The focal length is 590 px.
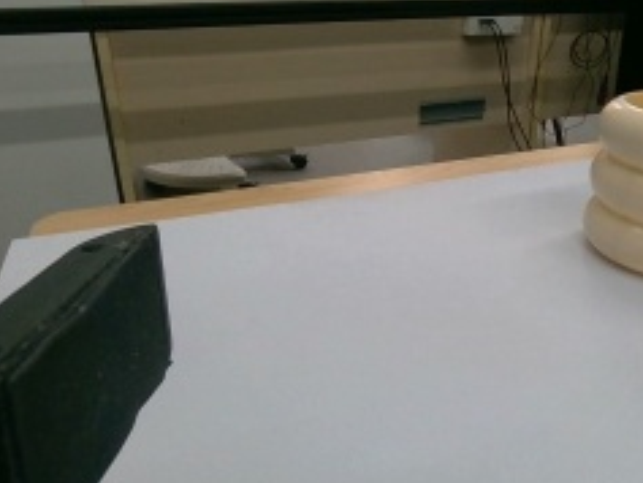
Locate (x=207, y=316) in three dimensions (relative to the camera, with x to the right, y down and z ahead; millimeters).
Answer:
(-61, 40, 332)

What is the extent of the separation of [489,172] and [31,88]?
110.2 centimetres

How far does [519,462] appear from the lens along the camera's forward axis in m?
0.228

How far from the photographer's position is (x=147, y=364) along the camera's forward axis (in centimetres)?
8.7

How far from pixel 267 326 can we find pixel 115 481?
0.356ft

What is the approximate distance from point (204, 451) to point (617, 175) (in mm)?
273

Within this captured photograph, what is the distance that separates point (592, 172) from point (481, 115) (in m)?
1.392

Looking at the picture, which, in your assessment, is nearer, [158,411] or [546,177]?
[158,411]

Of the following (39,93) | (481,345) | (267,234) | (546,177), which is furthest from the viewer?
(39,93)

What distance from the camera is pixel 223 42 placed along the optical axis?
1403 millimetres

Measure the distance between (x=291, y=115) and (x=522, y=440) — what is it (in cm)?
137.3

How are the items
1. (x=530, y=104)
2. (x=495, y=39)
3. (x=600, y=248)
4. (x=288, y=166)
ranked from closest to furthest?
(x=600, y=248)
(x=495, y=39)
(x=530, y=104)
(x=288, y=166)

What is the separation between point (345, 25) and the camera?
145.9 centimetres

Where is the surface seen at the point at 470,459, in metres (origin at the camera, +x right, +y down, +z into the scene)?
(0.059, 0.086, 0.231)

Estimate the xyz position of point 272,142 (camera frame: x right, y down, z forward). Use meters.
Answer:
(-0.125, -0.262, 1.558)

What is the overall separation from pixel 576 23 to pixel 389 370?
5.455ft

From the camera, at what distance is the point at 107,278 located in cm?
7.7

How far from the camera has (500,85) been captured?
5.412 feet

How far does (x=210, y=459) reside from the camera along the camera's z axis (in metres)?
0.240

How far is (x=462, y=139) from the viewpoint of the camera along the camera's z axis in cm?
171.0

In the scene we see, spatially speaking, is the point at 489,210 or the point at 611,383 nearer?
the point at 611,383

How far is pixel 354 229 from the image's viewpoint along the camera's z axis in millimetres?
427

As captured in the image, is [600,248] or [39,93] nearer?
[600,248]
